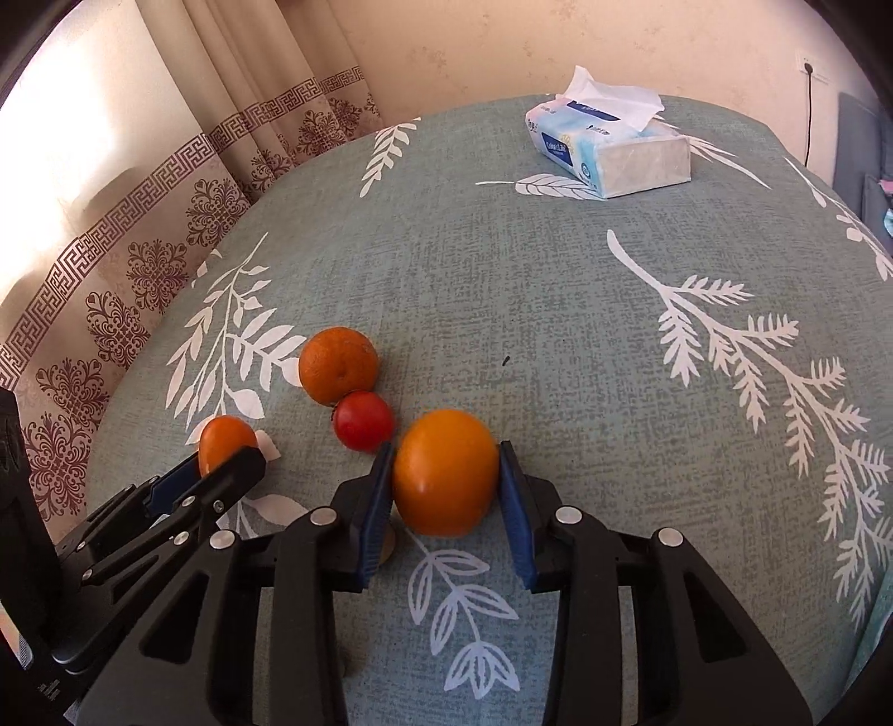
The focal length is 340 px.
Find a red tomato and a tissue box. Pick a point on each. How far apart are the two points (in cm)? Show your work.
Red tomato: at (363, 420), depth ~ 14.0 cm
Tissue box: at (611, 151), depth ~ 17.2 cm
Difference across the image ~ 21.7 cm
Depth difference = 17.2 - 14.0 = 3.2 cm
Distance = sqrt(difference across the image**2 + depth difference**2) = sqrt(21.7**2 + 3.2**2) = 21.9 cm
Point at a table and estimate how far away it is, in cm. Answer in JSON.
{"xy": [558, 313], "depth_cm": 16.1}
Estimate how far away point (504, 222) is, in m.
0.21
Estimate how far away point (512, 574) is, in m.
0.10
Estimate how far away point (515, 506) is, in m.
0.08
